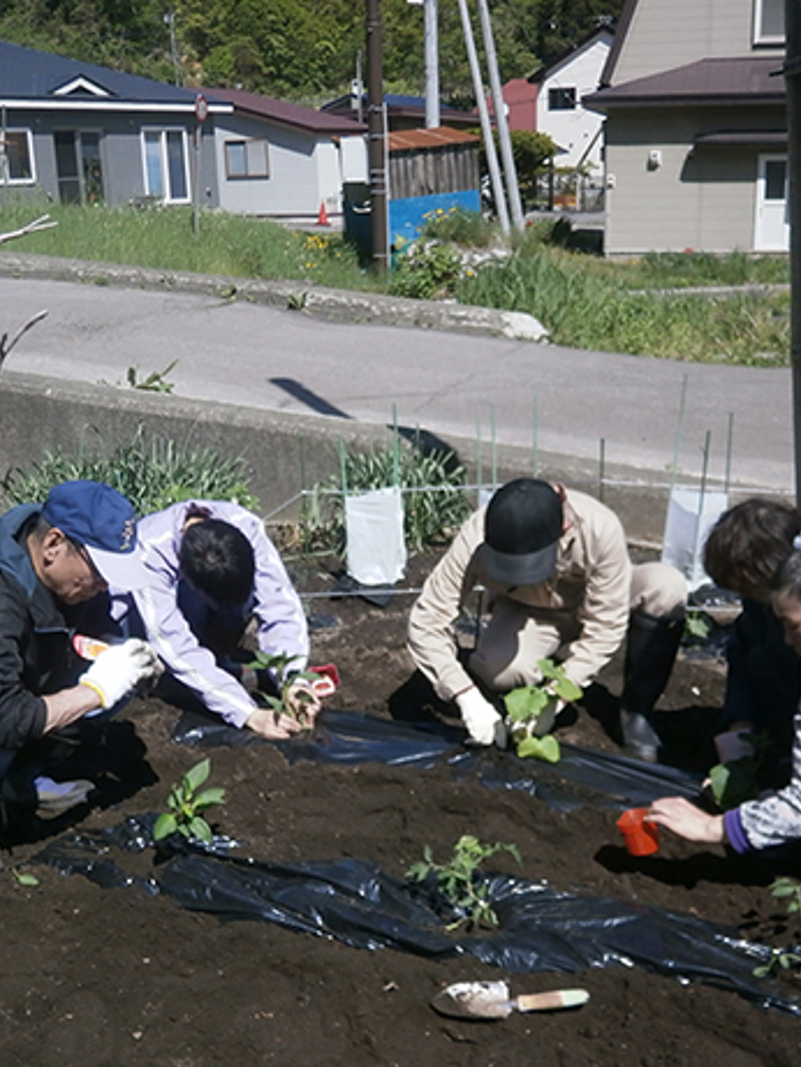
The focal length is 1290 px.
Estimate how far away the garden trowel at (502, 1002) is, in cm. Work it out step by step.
Opposite edges: (430, 1003), (590, 998)
Physical size ≈ 37.0 cm
Apparent size = √((590 - 430)² + (1003 - 998)²) = 160 px
Distance from the camera = focal length × physical size / apparent size = 1290 × 37.0 / 160 = 298.3 cm
